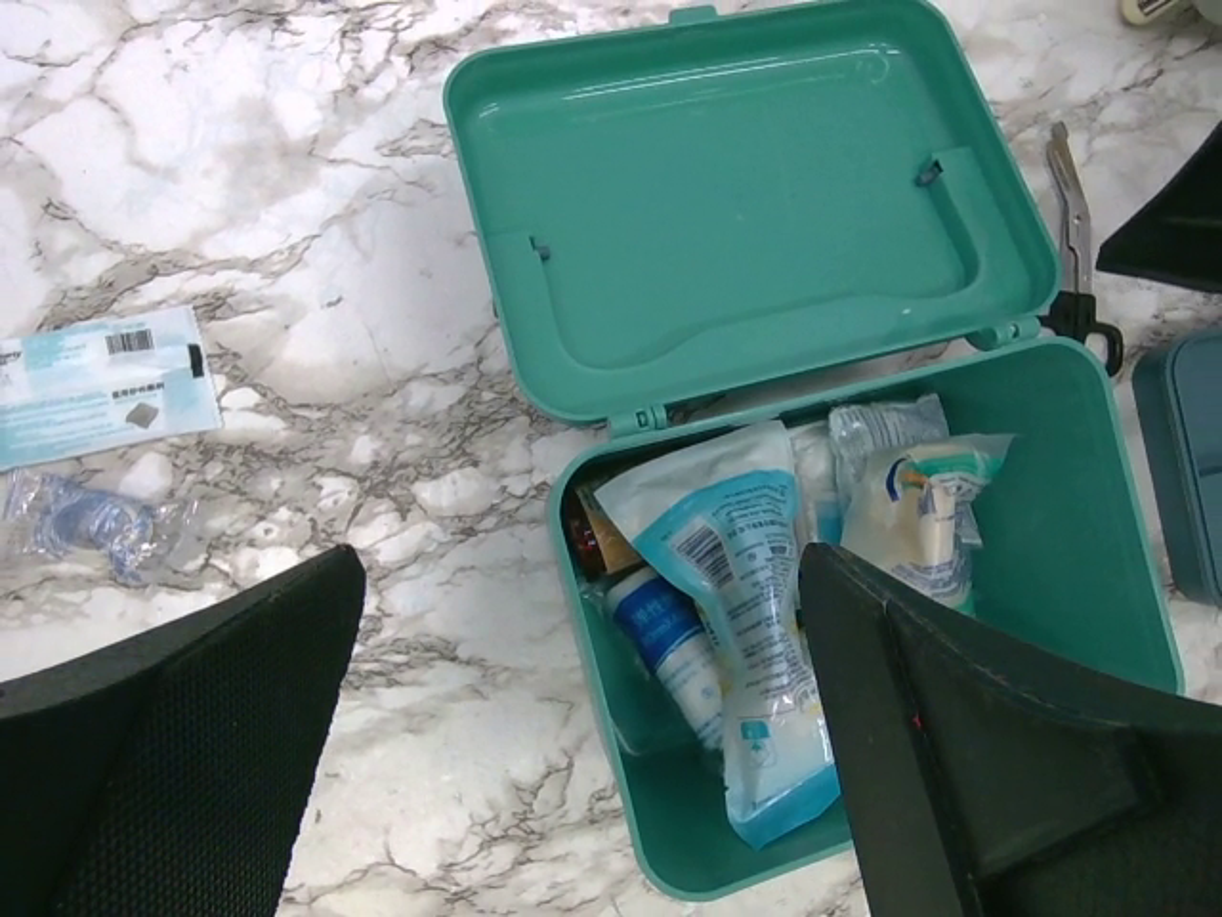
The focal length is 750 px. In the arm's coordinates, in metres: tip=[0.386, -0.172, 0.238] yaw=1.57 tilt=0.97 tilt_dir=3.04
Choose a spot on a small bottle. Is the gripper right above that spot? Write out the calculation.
Small bottle: at (659, 619)
Where the gripper would land: (548, 550)
Offset right in the picture ~ 0.054 m
Offset up in the picture ~ -0.033 m
Picture right, in the arm's axes = (cos(yaw), sin(yaw)) = (cos(1.57), sin(1.57)) = (0.001, 1.000)
Picture up, in the arm's axes = (-sin(yaw), cos(yaw)) = (-1.000, 0.001)
Move = offset right * picture right + offset up * picture up = 0.054 * (0.001, 1.000) + (-0.033) * (-1.000, 0.001) = (0.033, 0.054) m
Goal = tip + move = (0.386, -0.172) + (0.033, 0.054) = (0.419, -0.118) m
Distance to move = sqrt(0.033**2 + 0.054**2) = 0.063 m
Lined up (within 0.02 m)? 0.063 >= 0.02, so no
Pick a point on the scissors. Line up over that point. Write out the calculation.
Scissors: at (1072, 316)
Where the gripper would land: (548, 550)
Offset right in the picture ~ 0.299 m
Offset up in the picture ~ 0.124 m
Picture right, in the arm's axes = (cos(yaw), sin(yaw)) = (cos(1.57), sin(1.57)) = (0.001, 1.000)
Picture up, in the arm's axes = (-sin(yaw), cos(yaw)) = (-1.000, 0.001)
Move = offset right * picture right + offset up * picture up = 0.299 * (0.001, 1.000) + 0.124 * (-1.000, 0.001) = (-0.124, 0.299) m
Goal = tip + move = (0.386, -0.172) + (-0.124, 0.299) = (0.262, 0.127) m
Distance to move = sqrt((-0.124)**2 + 0.299**2) = 0.324 m
Lined up before moving (within 0.02 m)? 0.324 >= 0.02, so no
